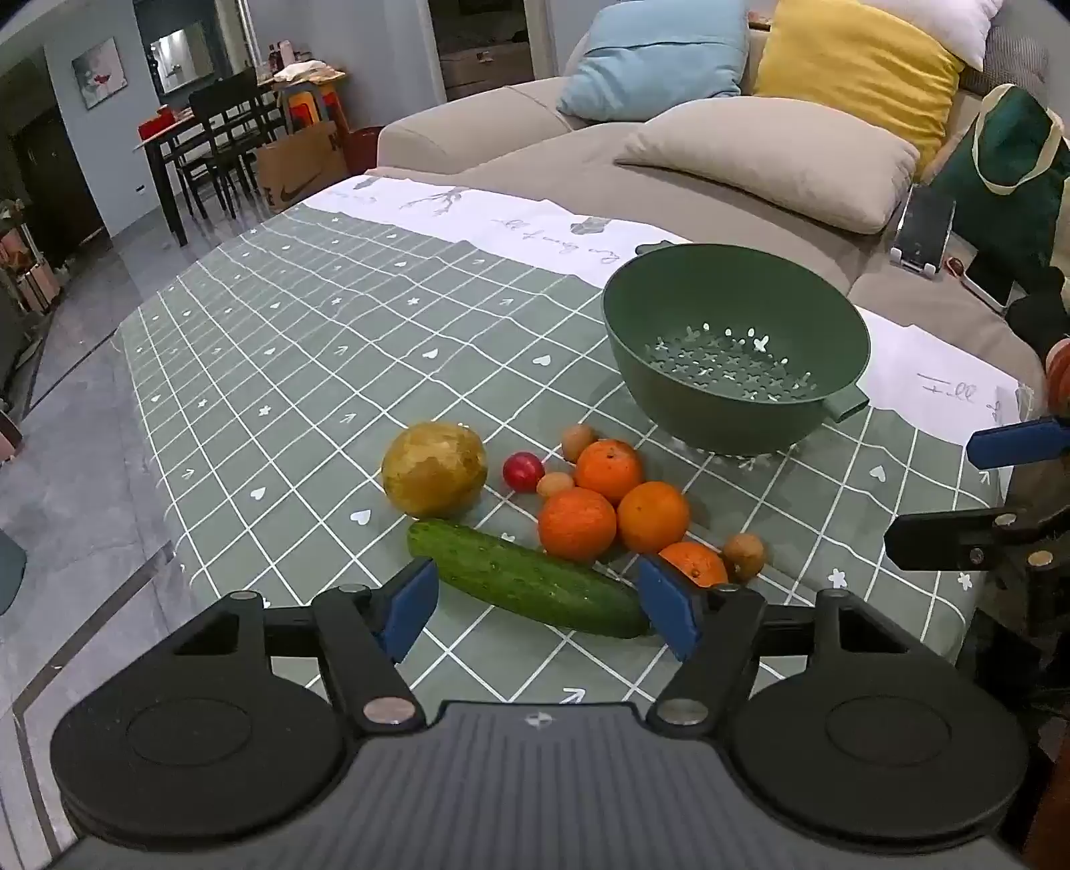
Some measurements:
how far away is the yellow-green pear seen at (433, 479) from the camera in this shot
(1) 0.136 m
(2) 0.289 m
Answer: 2
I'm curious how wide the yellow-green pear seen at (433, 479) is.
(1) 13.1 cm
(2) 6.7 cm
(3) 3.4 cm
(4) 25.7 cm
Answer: 2
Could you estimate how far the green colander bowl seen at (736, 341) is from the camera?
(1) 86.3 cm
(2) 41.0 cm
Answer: 2
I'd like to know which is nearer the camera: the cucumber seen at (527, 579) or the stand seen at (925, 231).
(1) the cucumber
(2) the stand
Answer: 1
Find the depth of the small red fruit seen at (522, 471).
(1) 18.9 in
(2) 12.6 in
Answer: 2
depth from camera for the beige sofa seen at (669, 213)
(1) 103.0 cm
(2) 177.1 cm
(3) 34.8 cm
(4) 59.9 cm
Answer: 4
